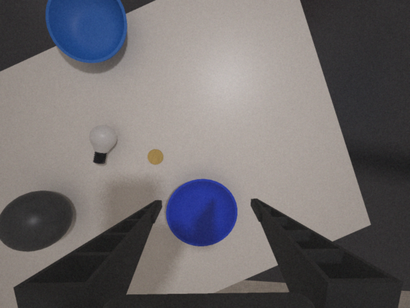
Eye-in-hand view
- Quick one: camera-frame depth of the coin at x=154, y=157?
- Roughly 10.1 inches
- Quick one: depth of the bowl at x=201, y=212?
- Roughly 10.6 inches
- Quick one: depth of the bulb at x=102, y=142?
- Roughly 8.8 inches
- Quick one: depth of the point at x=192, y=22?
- Roughly 9.3 inches
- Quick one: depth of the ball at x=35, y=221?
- Roughly 8.0 inches
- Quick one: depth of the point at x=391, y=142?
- Roughly 10.8 inches
